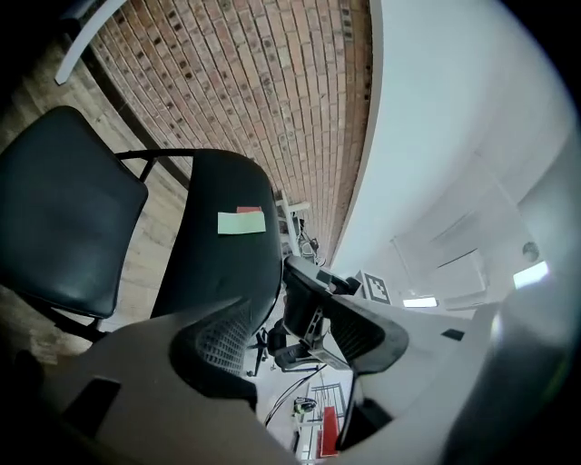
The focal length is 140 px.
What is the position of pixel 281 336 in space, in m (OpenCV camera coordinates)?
(-0.067, 0.942, 1.038)

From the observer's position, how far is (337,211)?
1610 millimetres

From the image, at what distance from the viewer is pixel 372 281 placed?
0.20 m

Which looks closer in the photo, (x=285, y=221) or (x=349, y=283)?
(x=349, y=283)

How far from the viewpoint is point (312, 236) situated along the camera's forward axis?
83.07 inches

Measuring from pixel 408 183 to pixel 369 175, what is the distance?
580 millimetres

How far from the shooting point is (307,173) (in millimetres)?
1058

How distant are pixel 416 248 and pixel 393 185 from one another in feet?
6.76

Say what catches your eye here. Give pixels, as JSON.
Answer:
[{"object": "pale green label", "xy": [241, 222]}]

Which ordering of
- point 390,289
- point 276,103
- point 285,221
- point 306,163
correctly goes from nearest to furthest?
point 276,103, point 306,163, point 285,221, point 390,289

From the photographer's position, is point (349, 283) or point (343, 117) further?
point (343, 117)

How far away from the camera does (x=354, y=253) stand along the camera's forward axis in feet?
9.68

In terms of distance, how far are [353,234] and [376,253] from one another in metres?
2.08

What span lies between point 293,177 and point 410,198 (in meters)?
1.50

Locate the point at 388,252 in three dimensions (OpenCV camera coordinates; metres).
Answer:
(2.406, 0.531, 2.887)

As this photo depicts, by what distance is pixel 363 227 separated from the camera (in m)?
1.82

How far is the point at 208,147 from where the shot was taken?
71.9cm

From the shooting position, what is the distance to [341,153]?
0.94 meters
